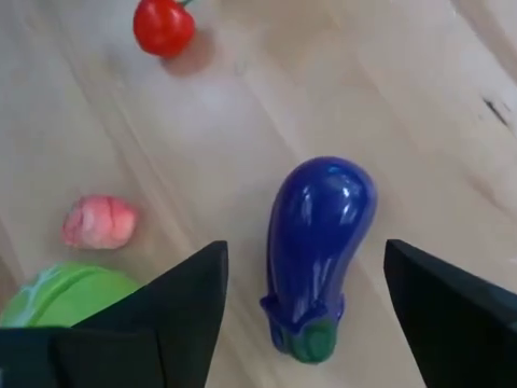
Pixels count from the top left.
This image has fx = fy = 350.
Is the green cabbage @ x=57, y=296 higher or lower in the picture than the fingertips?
lower
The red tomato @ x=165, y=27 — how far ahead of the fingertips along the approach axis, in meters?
0.064 m
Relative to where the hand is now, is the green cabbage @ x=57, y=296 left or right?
left
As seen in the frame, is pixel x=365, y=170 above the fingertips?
yes
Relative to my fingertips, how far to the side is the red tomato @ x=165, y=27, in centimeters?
5.7 cm to the left
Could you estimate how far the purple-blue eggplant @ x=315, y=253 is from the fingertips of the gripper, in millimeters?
5 mm
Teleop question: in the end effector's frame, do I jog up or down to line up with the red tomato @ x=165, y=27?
up
